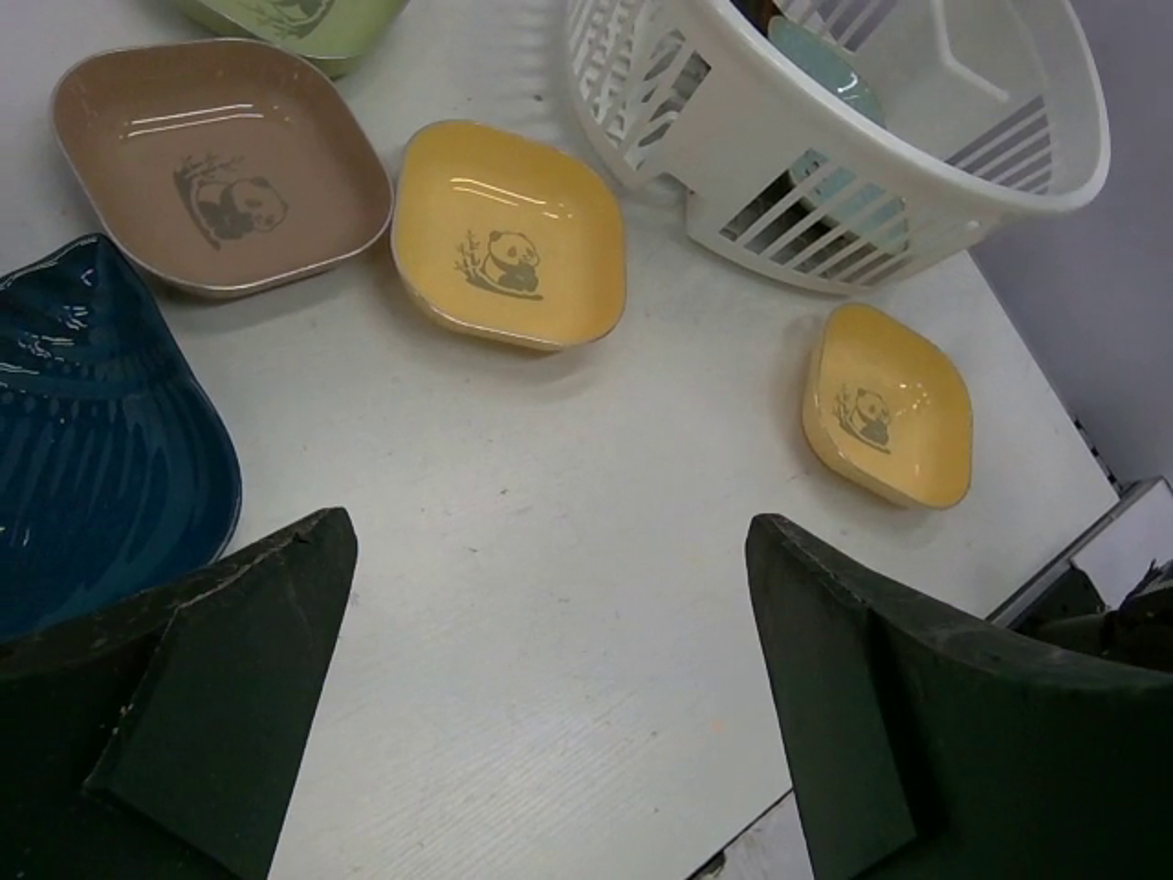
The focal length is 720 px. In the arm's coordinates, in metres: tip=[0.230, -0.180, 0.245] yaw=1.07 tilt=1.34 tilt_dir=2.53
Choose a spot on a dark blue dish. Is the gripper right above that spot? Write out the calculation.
Dark blue dish: at (101, 461)
Spot straight below the gripper: (354, 666)
Offset right in the image ≈ -0.121 m
Offset up in the image ≈ 0.077 m
Image right, in the arm's axes = (cos(yaw), sin(yaw)) = (cos(1.07), sin(1.07)) = (0.480, 0.877)
Image up, in the arm's axes = (-sin(yaw), cos(yaw)) = (-0.877, 0.480)
Move = offset right × image right + offset up × image up = -0.121 × (0.480, 0.877) + 0.077 × (-0.877, 0.480) = (-0.126, -0.069) m
Target = tip + move = (0.230, -0.180) + (-0.126, -0.069) = (0.104, -0.249) m
Length of the move = √((-0.126)² + (-0.069)²) = 0.144 m
Lined up (within 0.02 m)? 0.144 ≥ 0.02, so no
